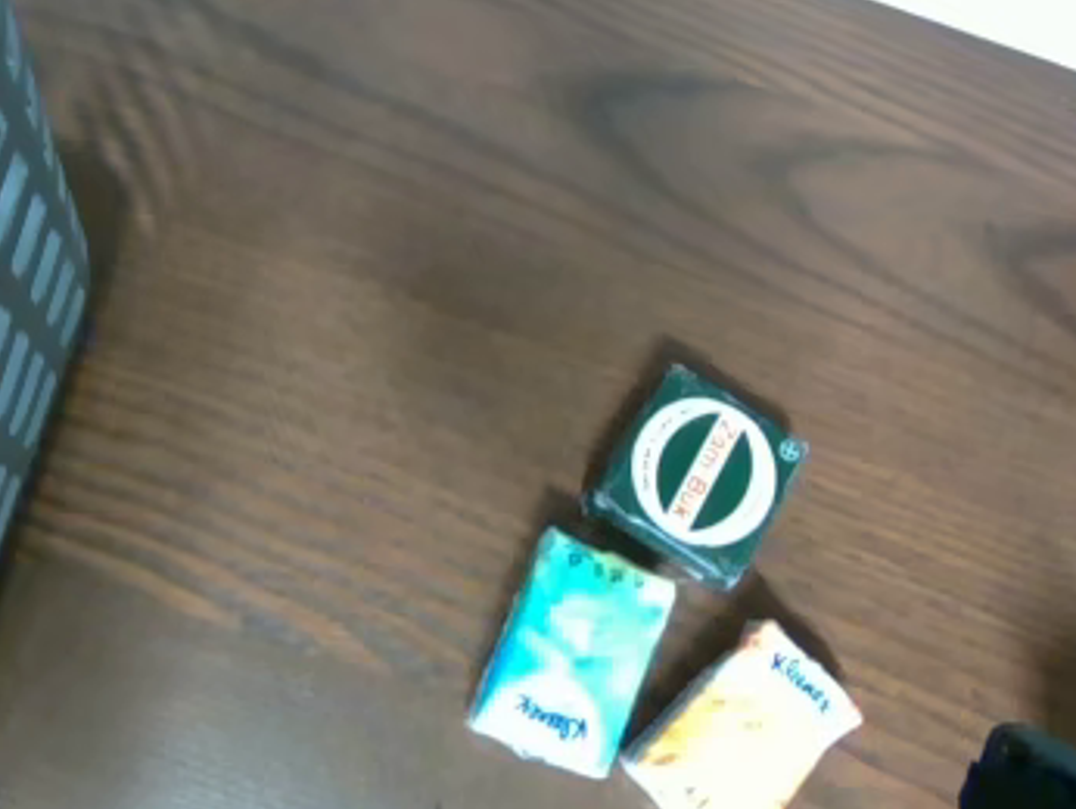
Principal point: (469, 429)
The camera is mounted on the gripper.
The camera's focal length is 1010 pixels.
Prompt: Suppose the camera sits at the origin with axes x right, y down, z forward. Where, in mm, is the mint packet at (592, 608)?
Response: [42, 63, 355]

